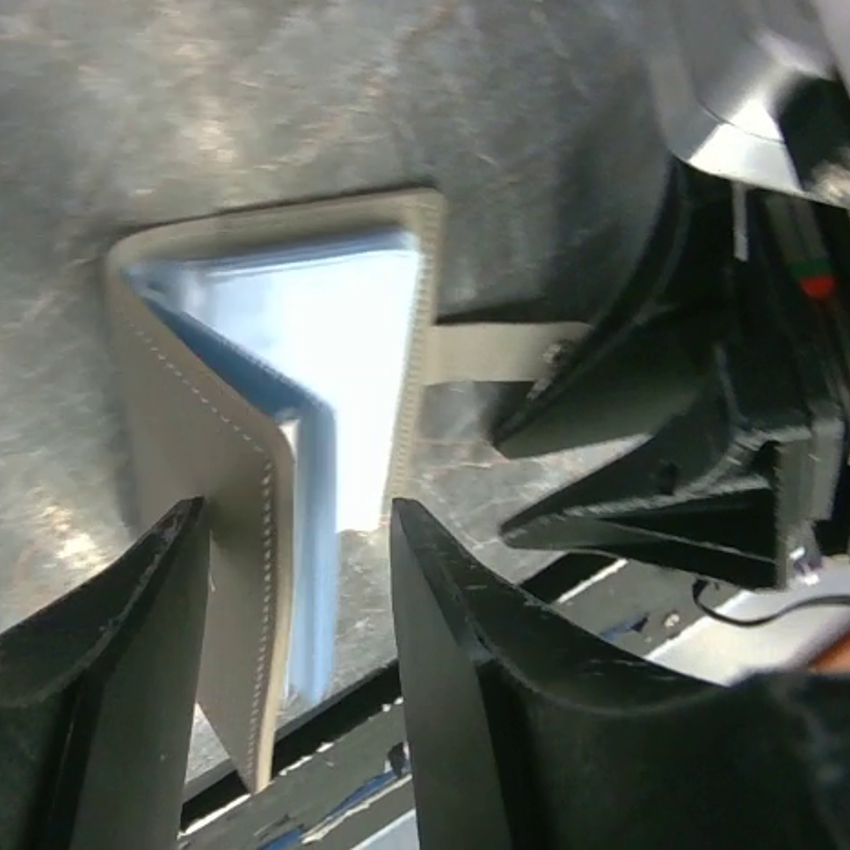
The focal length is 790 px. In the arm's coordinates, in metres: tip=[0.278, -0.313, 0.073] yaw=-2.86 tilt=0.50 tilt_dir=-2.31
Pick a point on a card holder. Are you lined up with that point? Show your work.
Card holder: at (283, 343)
Spot straight below the gripper: (191, 350)
Offset right in the image ≈ 0.022 m
Offset up in the image ≈ 0.000 m
Image right, in the arm's axes = (cos(yaw), sin(yaw)) = (cos(-2.86), sin(-2.86)) = (-0.961, -0.278)
Image up, in the arm's axes = (-sin(yaw), cos(yaw)) = (0.278, -0.961)
Move = offset right × image right + offset up × image up = 0.022 × (-0.961, -0.278) + 0.000 × (0.278, -0.961) = (-0.021, -0.006) m
New position = tip + move = (0.278, -0.313) + (-0.021, -0.006) = (0.257, -0.319) m
Length of the move = √((-0.021)² + (-0.006)²) = 0.022 m
Lined up (within 0.02 m)? 0.022 ≥ 0.02, so no
